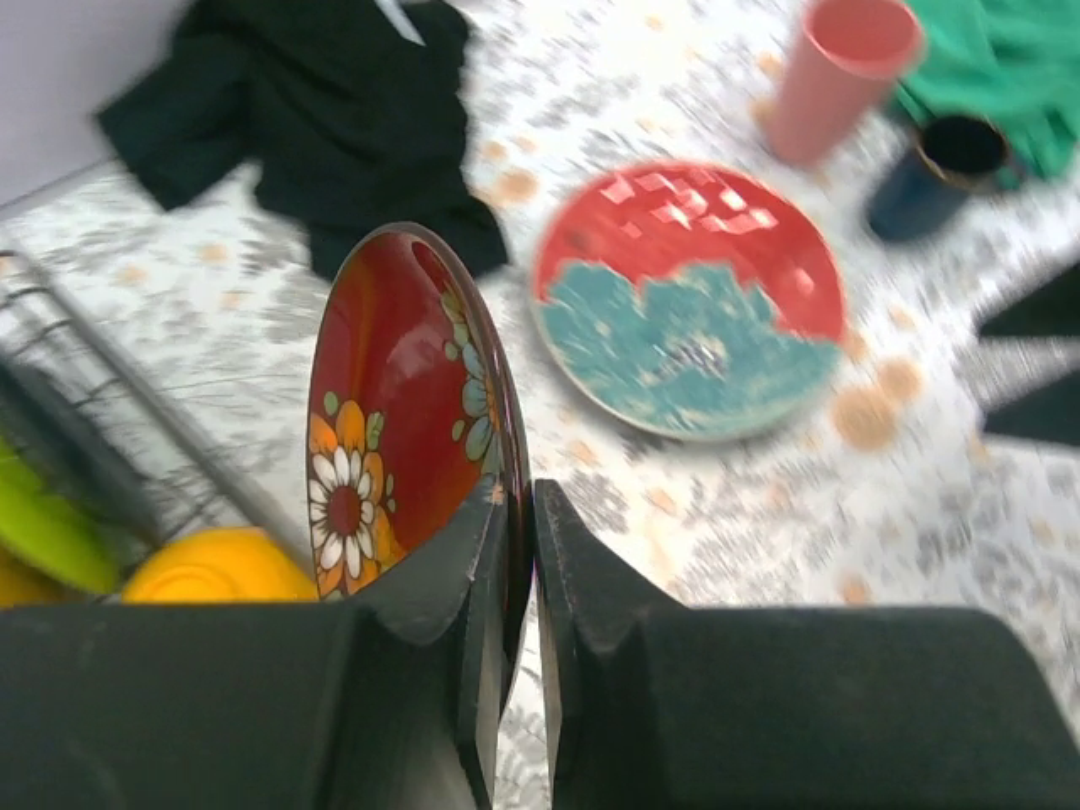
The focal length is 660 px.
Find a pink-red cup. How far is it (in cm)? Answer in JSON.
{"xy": [856, 46], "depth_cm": 45.8}
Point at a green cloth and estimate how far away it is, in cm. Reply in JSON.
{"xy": [1003, 58], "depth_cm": 49.2}
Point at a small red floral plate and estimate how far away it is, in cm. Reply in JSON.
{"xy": [414, 414], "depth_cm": 20.9}
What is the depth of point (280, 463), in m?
0.42
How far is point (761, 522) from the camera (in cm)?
41.8
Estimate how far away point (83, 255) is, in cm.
47.4
